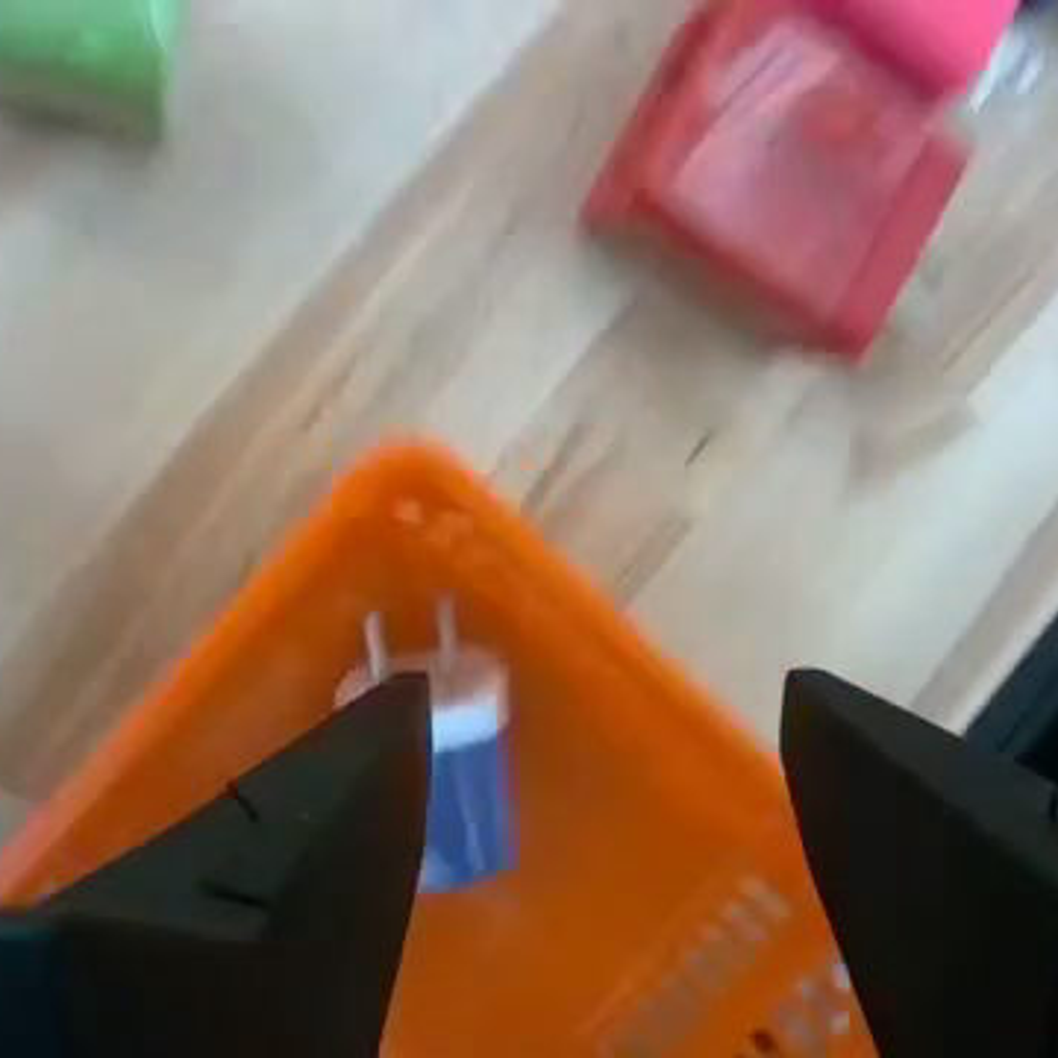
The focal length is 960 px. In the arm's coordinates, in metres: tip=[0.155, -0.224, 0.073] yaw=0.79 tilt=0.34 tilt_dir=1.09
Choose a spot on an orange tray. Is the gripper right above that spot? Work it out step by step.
Orange tray: at (251, 706)
Spot straight below the gripper: (469, 557)
Gap right in the picture: about -0.039 m
Gap up in the picture: about -0.025 m
Picture right, in the arm's axes = (cos(yaw), sin(yaw)) = (cos(0.79), sin(0.79)) = (0.704, 0.710)
Picture up, in the arm's axes = (-sin(yaw), cos(yaw)) = (-0.710, 0.704)
Move = gap right * picture right + gap up * picture up = -0.039 * (0.704, 0.710) + (-0.025) * (-0.710, 0.704) = (-0.010, -0.045) m
New position = tip + move = (0.155, -0.224) + (-0.010, -0.045) = (0.145, -0.269) m
Distance to move = sqrt((-0.010)^2 + (-0.045)^2) = 0.046 m
Lined up (within 0.02 m)? 0.046 >= 0.02, so no
